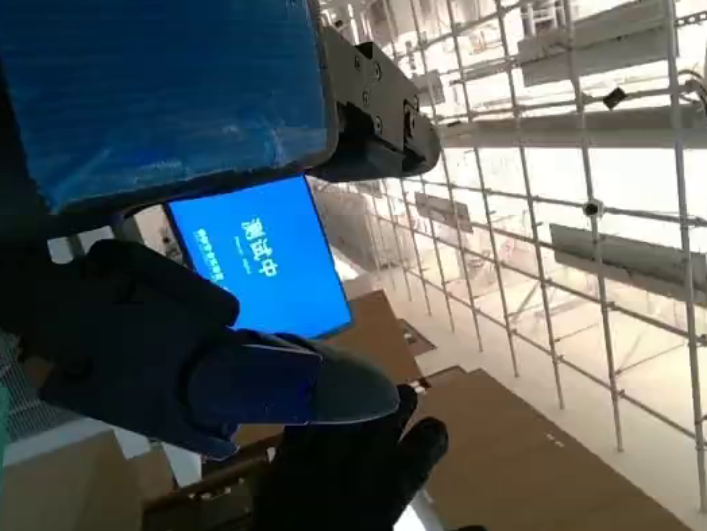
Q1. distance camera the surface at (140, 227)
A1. 130.9cm from the camera.

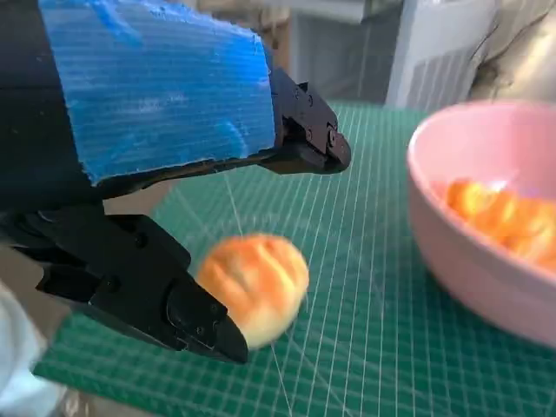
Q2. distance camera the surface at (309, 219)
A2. 30.8cm from the camera.

